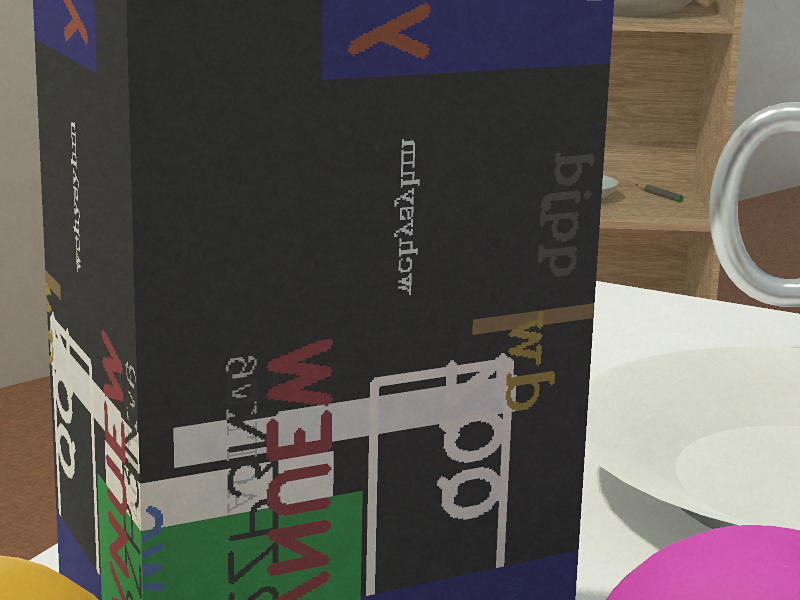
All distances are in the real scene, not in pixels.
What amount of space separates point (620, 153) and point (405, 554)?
2.025m

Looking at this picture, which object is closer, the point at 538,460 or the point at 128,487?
the point at 128,487

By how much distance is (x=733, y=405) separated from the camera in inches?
19.39

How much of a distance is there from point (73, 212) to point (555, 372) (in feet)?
0.328

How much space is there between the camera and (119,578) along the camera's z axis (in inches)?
11.85

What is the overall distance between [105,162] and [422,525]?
0.095 m

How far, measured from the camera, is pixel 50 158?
12.30 inches

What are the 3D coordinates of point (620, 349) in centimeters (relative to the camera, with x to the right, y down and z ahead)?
(8.0, 1.8, 56.6)

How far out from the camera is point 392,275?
292 millimetres

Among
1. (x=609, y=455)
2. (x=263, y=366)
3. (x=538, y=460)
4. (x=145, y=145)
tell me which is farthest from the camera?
(x=609, y=455)

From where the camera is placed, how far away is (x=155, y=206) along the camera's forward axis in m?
0.267

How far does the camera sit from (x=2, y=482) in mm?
2551

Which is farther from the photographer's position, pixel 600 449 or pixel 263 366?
pixel 600 449

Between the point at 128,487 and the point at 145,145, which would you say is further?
the point at 128,487

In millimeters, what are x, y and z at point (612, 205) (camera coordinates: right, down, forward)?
(297, -132, 2193)

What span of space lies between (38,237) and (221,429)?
107.55 inches

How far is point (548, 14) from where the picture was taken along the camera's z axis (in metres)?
0.291

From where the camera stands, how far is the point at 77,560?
1.086 ft

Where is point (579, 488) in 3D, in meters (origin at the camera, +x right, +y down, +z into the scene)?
(0.037, 0.039, 0.326)

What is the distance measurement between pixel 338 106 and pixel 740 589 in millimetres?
107

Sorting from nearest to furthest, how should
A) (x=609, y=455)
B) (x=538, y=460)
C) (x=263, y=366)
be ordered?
(x=263, y=366)
(x=538, y=460)
(x=609, y=455)

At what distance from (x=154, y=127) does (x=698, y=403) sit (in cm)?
27.1

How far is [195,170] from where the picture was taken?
268 millimetres
